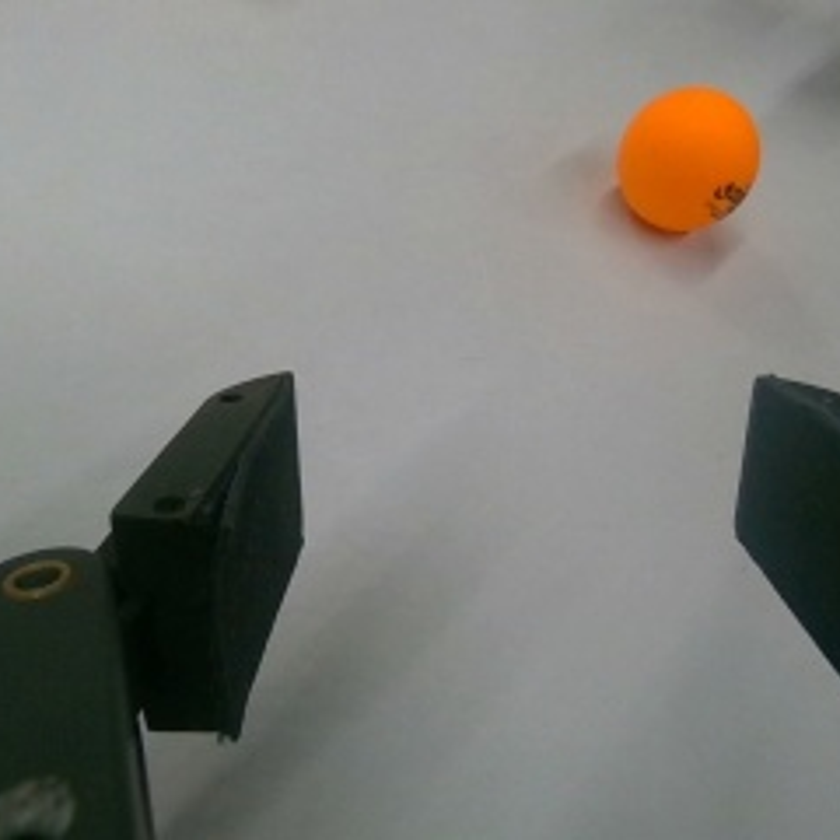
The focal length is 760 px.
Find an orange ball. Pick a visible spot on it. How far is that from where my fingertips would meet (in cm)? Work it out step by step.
Where the fingertips would meet: at (512, 433), depth ~ 11.2 cm
Orange ball: at (687, 145), depth ~ 20.7 cm
Forward = object depth - fingertip depth = 20.7 - 11.2 = 9.5 cm
Right of the fingertips ~ 5.6 cm
Down from the fingertips ~ -7.7 cm
Distance = sqrt(forward**2 + right**2 + down**2) = sqrt(9.5**2 + 5.6**2 + (-7.7)**2) = 13.4 cm
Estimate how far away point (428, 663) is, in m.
0.143
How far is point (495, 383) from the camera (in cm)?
18.5
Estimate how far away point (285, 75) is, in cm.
23.6
